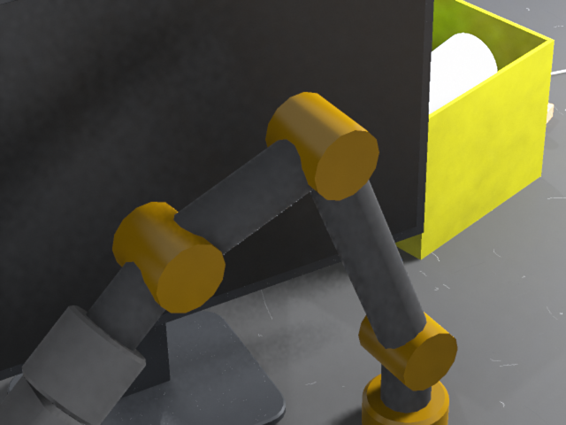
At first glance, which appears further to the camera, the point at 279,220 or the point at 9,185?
the point at 279,220

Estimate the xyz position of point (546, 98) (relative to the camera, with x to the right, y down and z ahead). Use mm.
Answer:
(276, -119, 1685)

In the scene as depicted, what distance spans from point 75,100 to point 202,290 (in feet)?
0.627

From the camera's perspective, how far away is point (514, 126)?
5.444 feet

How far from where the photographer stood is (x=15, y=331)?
53.17 inches

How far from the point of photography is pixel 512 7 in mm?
2039

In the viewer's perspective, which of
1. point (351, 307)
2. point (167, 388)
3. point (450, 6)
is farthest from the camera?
point (450, 6)

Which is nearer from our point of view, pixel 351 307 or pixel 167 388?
pixel 167 388

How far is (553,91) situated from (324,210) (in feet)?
2.368

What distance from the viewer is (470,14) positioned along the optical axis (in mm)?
1709

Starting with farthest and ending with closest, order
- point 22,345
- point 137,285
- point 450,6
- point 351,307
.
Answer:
point 450,6, point 351,307, point 22,345, point 137,285

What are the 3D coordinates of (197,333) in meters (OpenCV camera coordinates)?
(-0.081, 0.115, 1.536)

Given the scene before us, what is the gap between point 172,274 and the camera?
1.156m

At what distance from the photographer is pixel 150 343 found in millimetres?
1447

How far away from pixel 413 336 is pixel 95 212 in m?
0.284

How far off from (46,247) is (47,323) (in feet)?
0.259

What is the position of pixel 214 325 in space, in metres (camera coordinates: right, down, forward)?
(-0.066, 0.108, 1.544)

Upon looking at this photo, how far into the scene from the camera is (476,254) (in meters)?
1.640

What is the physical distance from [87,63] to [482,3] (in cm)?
91.6

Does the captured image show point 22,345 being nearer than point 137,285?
No

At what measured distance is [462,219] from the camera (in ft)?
5.454

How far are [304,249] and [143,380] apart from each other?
0.619 ft

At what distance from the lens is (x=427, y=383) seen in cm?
138.1
